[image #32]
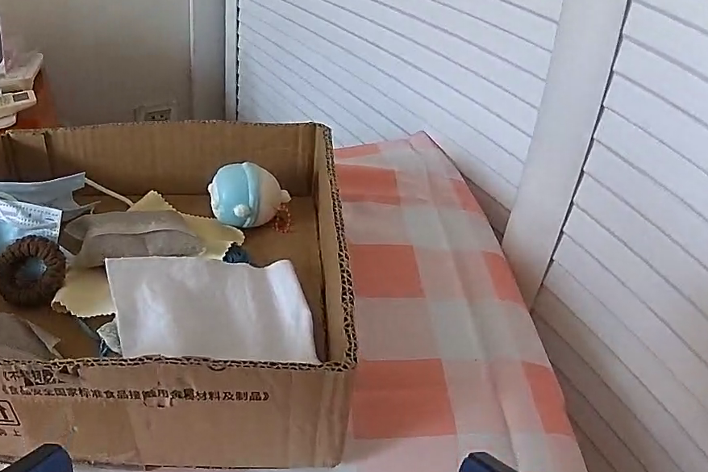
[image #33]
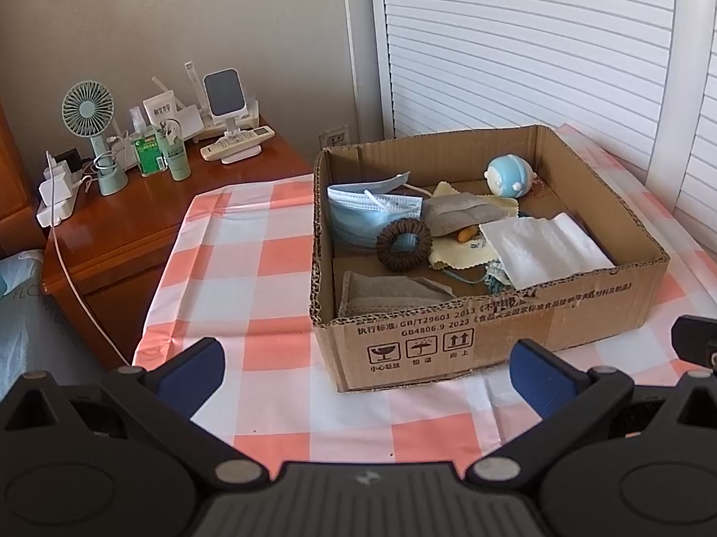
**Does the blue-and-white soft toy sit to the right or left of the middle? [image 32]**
Left

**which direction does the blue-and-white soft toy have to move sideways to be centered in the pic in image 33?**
Left

